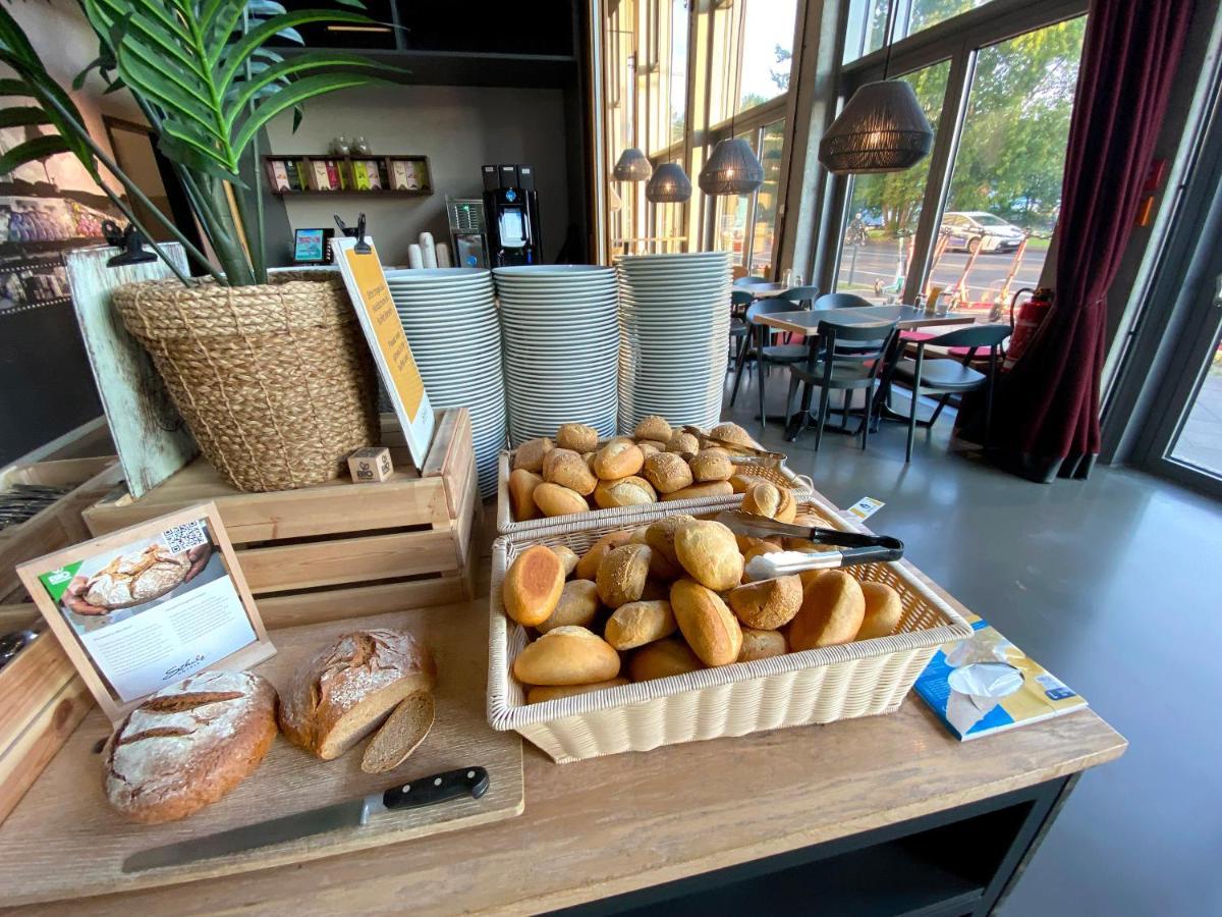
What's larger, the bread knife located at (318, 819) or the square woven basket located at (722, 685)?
The square woven basket.
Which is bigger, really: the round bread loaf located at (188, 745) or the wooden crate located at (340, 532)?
The wooden crate.
